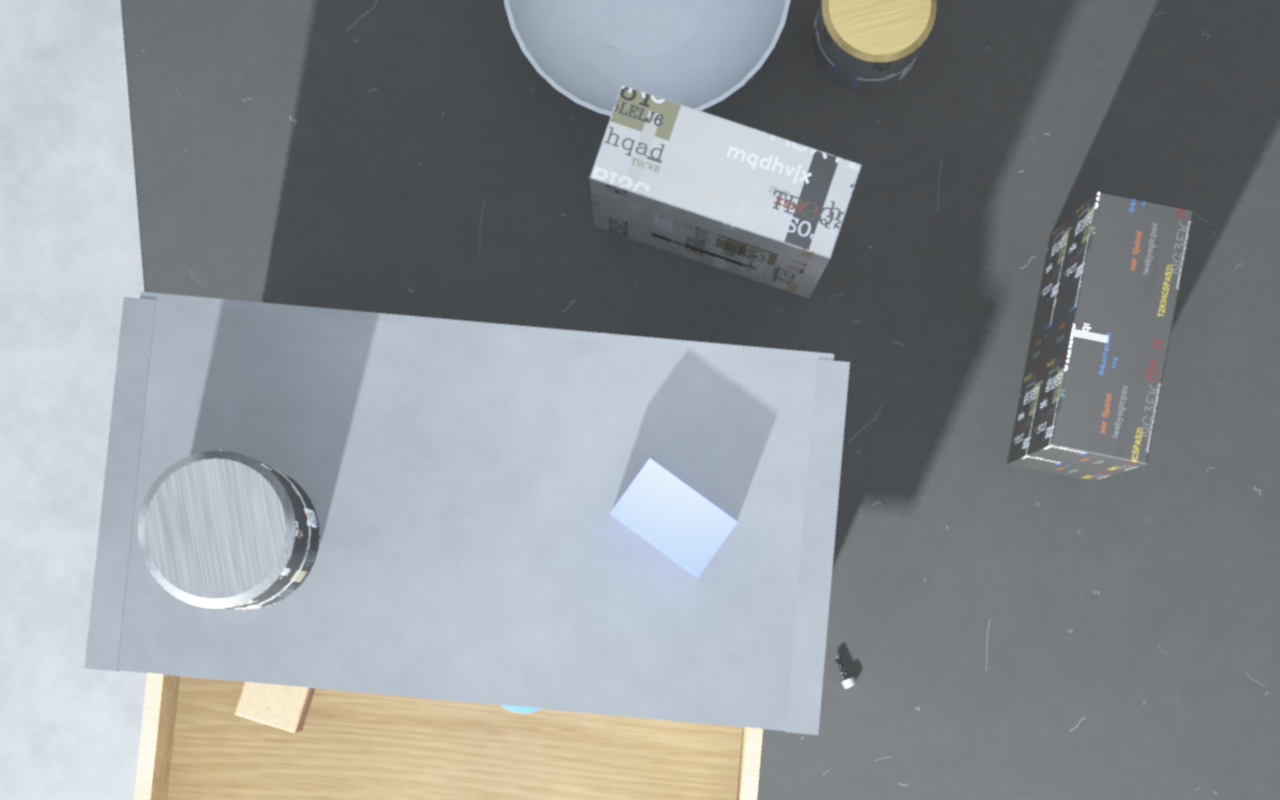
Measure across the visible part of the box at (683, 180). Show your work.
Physical size ≈ 15.3 cm
Opposite edges: (598, 152), (838, 232)
Apparent size = sqrt((838 - 598)^2 + (232 - 152)^2) = 253 px
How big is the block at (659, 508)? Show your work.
Physical size ≈ 5.4 cm
Opposite edges: (629, 486), (717, 549)
Apparent size = sqrt((717 - 629)^2 + (549 - 486)^2) = 108 px
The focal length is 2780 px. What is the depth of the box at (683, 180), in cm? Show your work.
Distance from the camera = focal length * physical size / apparent size = 2780 * 15.3 / 253 = 168.1 cm
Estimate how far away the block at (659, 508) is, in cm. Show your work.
Distance from the camera = focal length * physical size / apparent size = 2780 * 5.4 / 108 = 139.0 cm
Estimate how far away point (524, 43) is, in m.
1.83
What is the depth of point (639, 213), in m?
1.76
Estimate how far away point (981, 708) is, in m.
1.86
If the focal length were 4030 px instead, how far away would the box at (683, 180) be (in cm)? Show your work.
Distance from the camera = focal length * physical size / apparent size = 4030 * 15.3 / 253 = 243.7 cm
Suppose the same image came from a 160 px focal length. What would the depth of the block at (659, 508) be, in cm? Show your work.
Distance from the camera = focal length * physical size / apparent size = 160 * 5.4 / 108 = 8.0 cm
